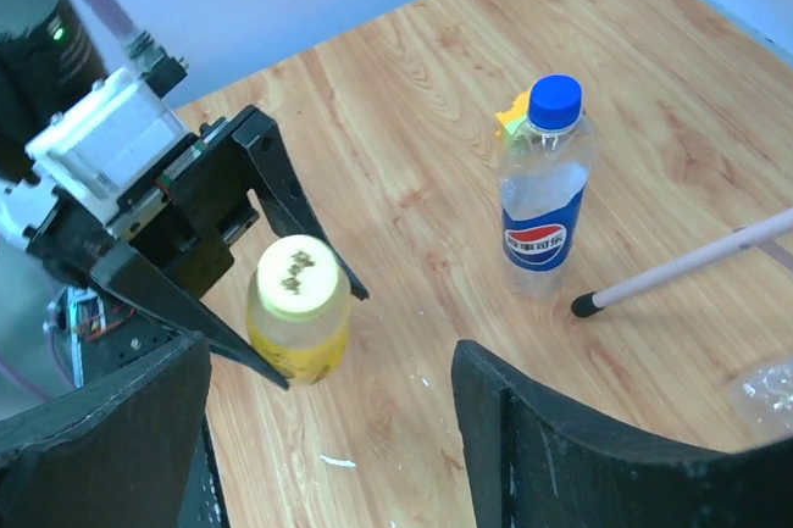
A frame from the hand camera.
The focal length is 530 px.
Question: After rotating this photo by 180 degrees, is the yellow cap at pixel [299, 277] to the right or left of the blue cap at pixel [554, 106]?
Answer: Right

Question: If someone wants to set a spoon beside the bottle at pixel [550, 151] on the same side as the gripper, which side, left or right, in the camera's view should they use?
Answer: Left

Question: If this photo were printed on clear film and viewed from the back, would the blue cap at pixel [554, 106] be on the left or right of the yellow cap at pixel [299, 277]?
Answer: Left

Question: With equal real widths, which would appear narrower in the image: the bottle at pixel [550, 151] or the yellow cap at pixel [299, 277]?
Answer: The bottle

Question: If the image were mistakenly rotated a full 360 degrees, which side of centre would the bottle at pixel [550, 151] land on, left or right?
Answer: Right

